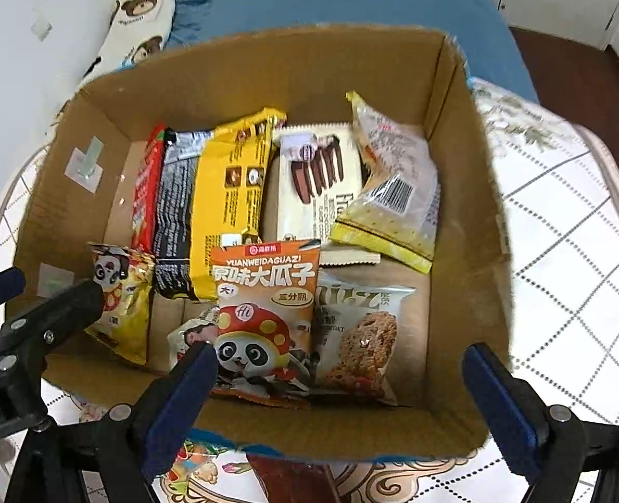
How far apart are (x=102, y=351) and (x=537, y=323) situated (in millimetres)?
367

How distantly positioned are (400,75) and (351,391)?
0.736ft

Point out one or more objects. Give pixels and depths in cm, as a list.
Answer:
- tablecloth [576,267]: 19.4 cm
- cookie packet [367,335]: 18.9 cm
- brown bar [300,491]: 19.9 cm

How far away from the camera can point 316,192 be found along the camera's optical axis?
0.226 meters

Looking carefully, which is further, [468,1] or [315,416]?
[468,1]

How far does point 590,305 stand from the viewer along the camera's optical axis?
18.3cm

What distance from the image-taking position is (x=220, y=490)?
211 millimetres

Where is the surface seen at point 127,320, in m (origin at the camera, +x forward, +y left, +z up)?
(0.226, 0.148, -0.055)

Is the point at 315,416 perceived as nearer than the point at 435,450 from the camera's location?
No

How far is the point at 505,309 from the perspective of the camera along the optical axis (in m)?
0.120

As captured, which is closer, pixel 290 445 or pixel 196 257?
pixel 290 445

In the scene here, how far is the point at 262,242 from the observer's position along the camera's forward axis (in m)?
0.232

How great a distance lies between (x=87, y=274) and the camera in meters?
0.265

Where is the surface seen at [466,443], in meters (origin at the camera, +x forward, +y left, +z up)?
(0.112, -0.067, -0.086)

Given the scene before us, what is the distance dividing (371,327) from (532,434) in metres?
0.135

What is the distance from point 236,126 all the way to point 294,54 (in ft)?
0.299

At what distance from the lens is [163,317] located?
25.1 centimetres

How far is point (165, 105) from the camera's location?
0.257m
